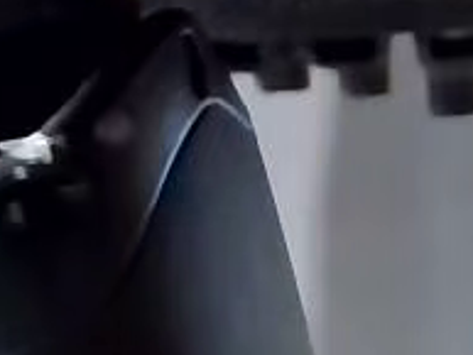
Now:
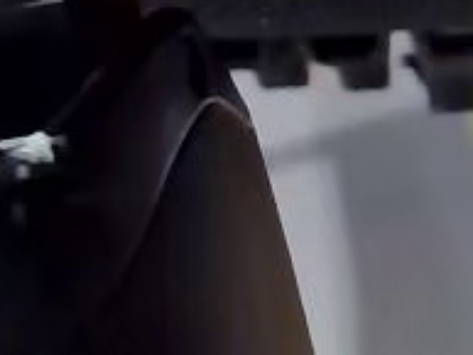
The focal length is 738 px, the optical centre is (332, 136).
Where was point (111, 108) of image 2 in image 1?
on the gripper
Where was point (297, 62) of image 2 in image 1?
on the gripper
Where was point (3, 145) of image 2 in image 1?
on the gripper
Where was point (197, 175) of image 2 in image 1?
on the gripper
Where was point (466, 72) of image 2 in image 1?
on the gripper
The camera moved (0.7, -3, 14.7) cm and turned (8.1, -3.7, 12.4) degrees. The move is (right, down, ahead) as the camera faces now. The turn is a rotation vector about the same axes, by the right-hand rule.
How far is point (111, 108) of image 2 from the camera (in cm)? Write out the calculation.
Same point in image 1: it moves with the camera, so can't triangulate
Estimated depth ≈ 5.7 cm
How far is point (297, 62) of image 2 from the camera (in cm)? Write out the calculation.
Same point in image 1: it moves with the camera, so can't triangulate
Estimated depth ≈ 10.2 cm
